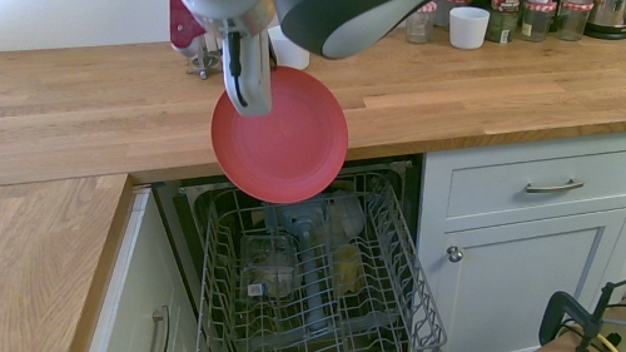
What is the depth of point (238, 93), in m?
0.493
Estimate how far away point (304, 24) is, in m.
0.374
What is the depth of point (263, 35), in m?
0.555
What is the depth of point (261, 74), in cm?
53.7
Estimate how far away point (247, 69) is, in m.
0.502
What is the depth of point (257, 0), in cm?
45.5
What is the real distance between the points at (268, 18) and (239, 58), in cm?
4.9
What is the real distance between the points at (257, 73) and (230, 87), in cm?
3.1
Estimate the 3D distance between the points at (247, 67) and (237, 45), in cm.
2.3
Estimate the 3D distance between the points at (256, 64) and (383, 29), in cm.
16.8
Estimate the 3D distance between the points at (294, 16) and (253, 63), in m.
0.145
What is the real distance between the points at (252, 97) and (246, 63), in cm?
3.5
